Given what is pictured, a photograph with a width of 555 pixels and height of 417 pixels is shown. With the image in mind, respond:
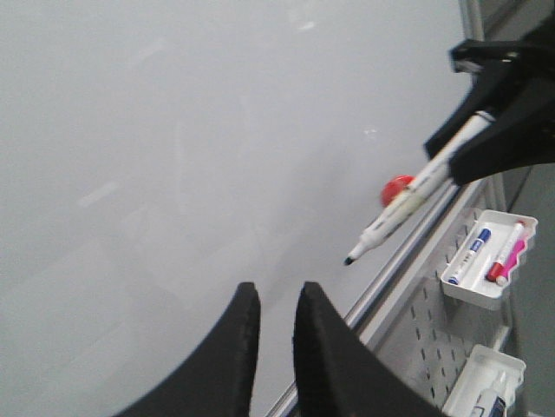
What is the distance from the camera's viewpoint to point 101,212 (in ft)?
0.905

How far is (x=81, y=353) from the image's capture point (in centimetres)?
27.8

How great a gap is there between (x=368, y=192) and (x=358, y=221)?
0.034 m

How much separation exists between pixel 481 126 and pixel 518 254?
0.415 metres

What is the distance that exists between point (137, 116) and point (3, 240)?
10.6 cm

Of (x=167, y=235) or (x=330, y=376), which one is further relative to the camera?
(x=167, y=235)

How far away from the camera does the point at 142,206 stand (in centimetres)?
29.4

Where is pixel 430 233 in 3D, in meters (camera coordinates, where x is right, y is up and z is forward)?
(0.204, -0.056, 0.575)

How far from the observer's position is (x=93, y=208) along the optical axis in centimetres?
27.2

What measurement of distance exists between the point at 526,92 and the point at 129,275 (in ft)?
0.911

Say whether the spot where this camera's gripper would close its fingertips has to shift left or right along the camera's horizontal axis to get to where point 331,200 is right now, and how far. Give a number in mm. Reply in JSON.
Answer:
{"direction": "right", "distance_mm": 54}

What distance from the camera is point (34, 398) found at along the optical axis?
0.859 ft

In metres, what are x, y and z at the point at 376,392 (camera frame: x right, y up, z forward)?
(0.015, -0.031, 0.068)

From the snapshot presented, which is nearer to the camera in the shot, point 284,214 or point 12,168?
point 12,168

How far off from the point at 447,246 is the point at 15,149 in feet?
1.759

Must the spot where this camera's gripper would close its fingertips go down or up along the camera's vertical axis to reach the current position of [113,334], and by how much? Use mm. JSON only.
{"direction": "down", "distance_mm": 63}

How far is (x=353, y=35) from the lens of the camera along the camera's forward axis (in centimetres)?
42.4

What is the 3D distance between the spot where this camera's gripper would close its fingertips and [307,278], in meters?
0.305

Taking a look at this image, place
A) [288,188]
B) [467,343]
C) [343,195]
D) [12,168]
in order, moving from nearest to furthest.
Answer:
[12,168]
[288,188]
[343,195]
[467,343]

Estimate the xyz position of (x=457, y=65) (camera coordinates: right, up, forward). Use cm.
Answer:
(13.0, 9.1, 31.2)

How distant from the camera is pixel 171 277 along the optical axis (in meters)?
0.314

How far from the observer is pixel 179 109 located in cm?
30.3

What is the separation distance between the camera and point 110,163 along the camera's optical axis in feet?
0.905

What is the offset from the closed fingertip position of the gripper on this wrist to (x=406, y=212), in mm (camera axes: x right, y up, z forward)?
(82, 19, 157)

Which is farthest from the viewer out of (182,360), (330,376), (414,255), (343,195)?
(414,255)

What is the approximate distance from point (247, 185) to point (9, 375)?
0.200 m

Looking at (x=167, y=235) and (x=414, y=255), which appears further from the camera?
(x=414, y=255)
